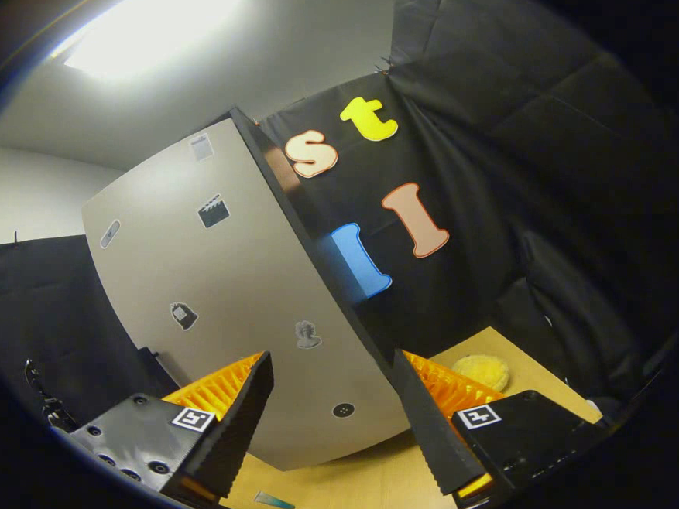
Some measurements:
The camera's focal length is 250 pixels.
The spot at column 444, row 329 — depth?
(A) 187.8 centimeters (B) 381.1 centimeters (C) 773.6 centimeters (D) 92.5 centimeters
D
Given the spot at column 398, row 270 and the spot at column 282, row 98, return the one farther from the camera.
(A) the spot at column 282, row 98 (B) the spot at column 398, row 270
A
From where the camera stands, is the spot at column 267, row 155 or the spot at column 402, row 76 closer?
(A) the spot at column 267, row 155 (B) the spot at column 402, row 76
A
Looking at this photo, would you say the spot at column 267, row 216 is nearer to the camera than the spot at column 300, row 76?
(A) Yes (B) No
A
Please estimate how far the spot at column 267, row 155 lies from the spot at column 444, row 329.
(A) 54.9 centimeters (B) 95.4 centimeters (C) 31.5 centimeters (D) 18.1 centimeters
B
